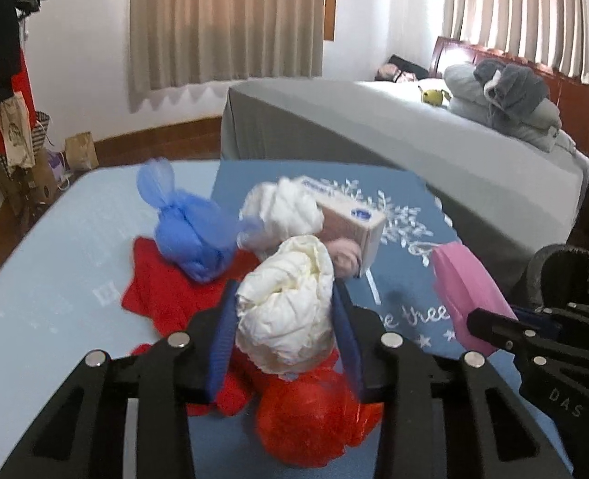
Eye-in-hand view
[INFO] sensor-to-point at <134, 220> distance: 0.31 meters.
[INFO] measured distance the point at <134, 220> to the point at <386, 383>: 0.33 meters.
[INFO] the point at <52, 161> z-depth: 1.32 meters.
[INFO] the point at <112, 272>-the point at <386, 383> closer to camera: The point at <386, 383>.
[INFO] point-to-point distance the point at <416, 40>–the point at <52, 161>: 3.49 meters.
[INFO] the point at <416, 40> depth value: 2.29 meters.
[INFO] measured distance the point at <348, 6> to the point at <112, 272>: 2.86 meters.
